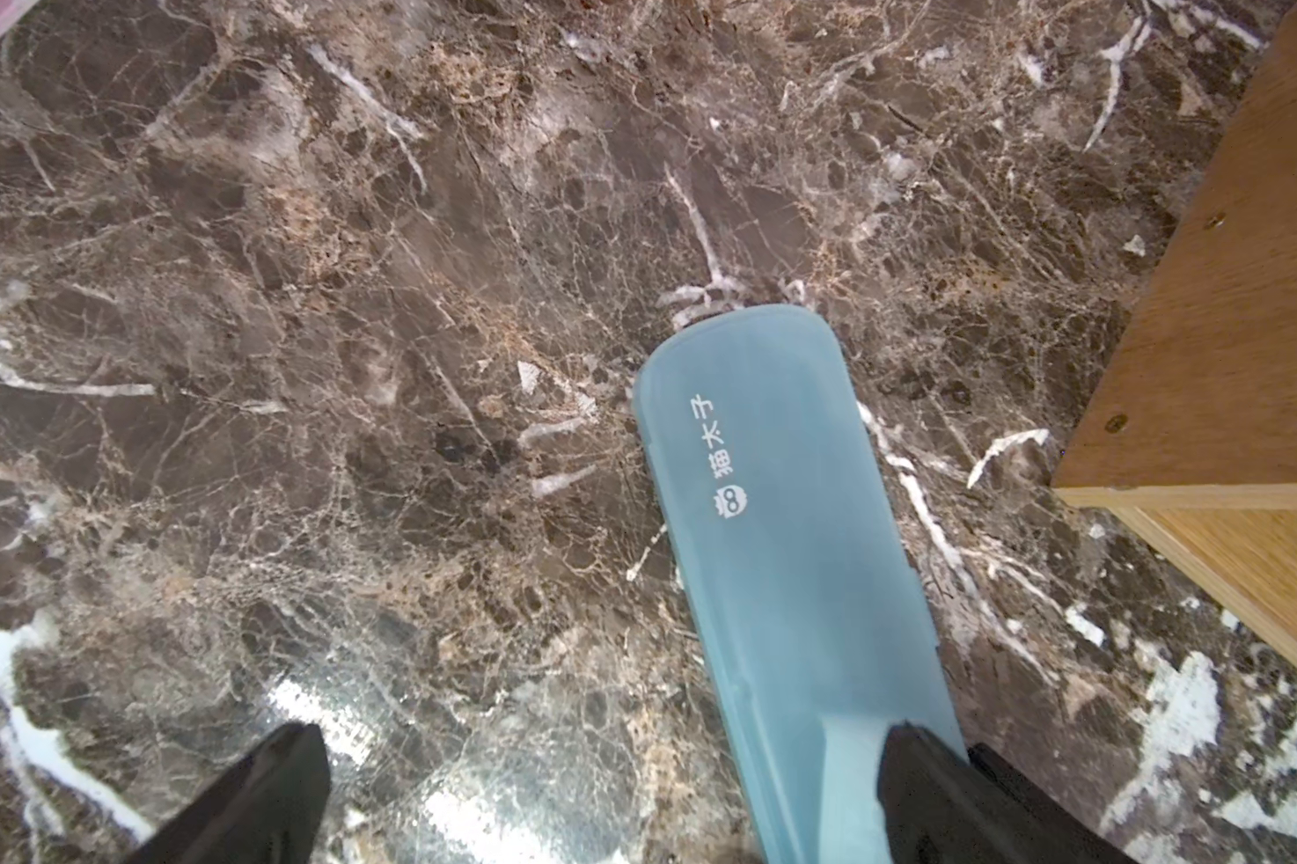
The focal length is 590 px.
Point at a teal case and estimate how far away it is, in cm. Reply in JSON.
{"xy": [809, 611], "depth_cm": 19.6}
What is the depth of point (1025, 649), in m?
0.223
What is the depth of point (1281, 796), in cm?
23.2
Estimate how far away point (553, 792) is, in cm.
19.2
